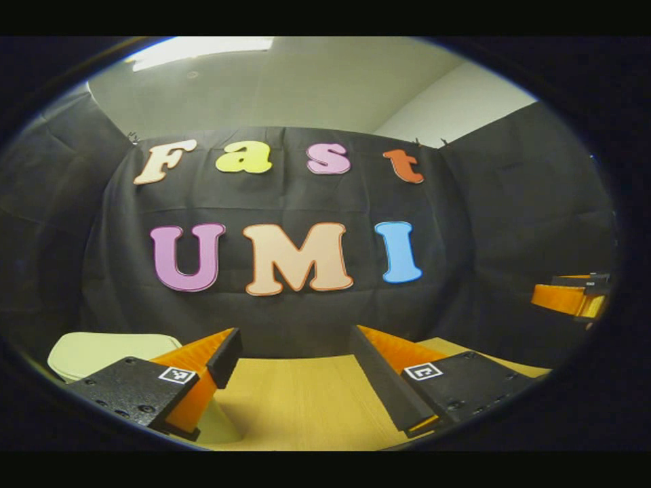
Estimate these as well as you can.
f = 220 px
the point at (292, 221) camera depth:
74.4cm
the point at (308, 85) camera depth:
169.0cm
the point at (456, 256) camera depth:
81.2cm
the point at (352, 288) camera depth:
72.3cm
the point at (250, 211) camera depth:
72.7cm
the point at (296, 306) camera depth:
69.0cm
